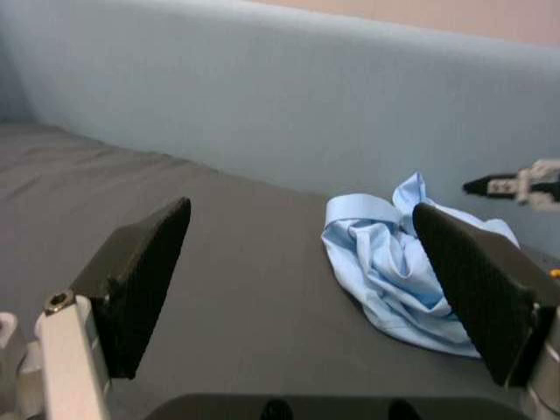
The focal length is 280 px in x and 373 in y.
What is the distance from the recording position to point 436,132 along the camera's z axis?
0.762 metres

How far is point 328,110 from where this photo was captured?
31.58 inches

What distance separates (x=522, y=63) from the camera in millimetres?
695

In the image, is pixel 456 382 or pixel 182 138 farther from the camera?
pixel 182 138

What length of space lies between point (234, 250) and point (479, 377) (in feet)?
1.484

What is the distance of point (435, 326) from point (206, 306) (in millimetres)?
380

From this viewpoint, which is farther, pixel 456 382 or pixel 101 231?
pixel 101 231

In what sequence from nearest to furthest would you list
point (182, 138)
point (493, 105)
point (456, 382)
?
1. point (456, 382)
2. point (493, 105)
3. point (182, 138)

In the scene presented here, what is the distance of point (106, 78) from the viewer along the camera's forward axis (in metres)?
0.911

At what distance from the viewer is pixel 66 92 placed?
0.954 meters

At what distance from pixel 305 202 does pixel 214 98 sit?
1.190 ft

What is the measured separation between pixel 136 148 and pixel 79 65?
260 mm

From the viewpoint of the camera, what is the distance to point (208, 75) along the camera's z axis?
2.769ft

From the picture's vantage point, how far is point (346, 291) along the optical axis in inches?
21.20

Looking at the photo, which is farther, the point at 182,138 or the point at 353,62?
the point at 182,138

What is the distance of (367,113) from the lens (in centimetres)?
78.4

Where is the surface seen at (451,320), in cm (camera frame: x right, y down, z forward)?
(28.4, 13.4, 46.3)

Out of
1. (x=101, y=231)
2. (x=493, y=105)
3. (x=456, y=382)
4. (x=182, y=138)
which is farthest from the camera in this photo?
(x=182, y=138)

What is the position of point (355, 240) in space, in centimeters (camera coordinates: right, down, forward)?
(15.2, 4.2, 55.5)

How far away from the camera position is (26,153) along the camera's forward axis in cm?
75.9

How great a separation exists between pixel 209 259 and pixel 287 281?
0.507 feet

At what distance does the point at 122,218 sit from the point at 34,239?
5.73 inches

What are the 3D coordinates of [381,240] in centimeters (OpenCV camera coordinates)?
(20.2, 4.2, 55.1)
